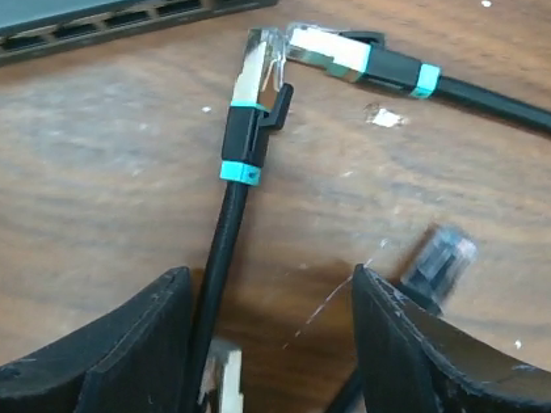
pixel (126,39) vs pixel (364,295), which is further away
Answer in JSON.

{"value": "pixel (126,39)"}

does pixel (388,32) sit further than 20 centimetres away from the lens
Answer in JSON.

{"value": false}

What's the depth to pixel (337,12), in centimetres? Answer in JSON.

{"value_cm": 15.5}

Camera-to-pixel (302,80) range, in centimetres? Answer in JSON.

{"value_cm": 15.5}

